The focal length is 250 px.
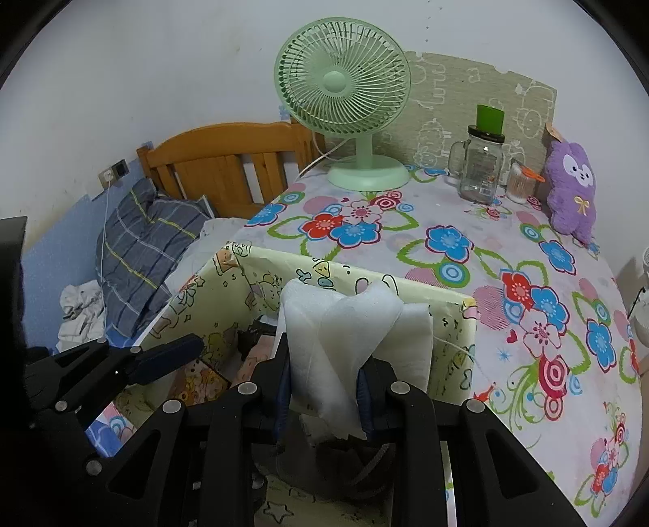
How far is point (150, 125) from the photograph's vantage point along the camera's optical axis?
762mm

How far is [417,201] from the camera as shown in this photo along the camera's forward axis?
0.410 metres

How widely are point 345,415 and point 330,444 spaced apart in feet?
0.140

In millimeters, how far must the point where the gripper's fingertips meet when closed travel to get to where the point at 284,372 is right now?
41

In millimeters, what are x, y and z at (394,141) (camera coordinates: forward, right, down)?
(519, 172, -328)

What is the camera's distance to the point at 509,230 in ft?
1.090

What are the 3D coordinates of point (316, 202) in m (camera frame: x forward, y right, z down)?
(0.433, -0.011, -0.134)

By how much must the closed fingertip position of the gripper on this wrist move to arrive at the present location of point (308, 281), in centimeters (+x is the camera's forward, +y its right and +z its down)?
(5.3, -1.1, -3.4)

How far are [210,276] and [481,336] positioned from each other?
0.265 m

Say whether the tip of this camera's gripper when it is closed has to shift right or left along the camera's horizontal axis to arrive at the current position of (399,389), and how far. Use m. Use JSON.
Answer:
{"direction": "right", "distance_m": 0.025}

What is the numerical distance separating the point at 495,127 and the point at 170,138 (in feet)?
3.458

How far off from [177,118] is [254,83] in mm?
408

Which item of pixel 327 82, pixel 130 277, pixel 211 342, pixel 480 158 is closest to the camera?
pixel 211 342

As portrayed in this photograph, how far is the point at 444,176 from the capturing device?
1.577ft

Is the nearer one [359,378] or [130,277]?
[359,378]

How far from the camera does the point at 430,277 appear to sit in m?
0.283

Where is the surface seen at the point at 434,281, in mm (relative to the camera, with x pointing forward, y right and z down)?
(277, 133, 5)

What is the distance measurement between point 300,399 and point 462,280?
0.830 feet

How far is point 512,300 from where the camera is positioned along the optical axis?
0.786 feet

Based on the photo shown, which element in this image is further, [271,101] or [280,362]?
[271,101]

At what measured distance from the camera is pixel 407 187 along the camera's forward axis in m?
0.449

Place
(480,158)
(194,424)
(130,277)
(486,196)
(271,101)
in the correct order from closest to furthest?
(194,424)
(480,158)
(486,196)
(271,101)
(130,277)

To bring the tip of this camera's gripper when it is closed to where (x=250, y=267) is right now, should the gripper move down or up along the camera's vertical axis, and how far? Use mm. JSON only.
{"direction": "up", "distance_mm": 45}

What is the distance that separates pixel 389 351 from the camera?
11.4cm

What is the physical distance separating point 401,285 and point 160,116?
112.9cm

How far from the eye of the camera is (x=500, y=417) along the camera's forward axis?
6.12 inches

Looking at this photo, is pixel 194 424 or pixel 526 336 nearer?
pixel 194 424
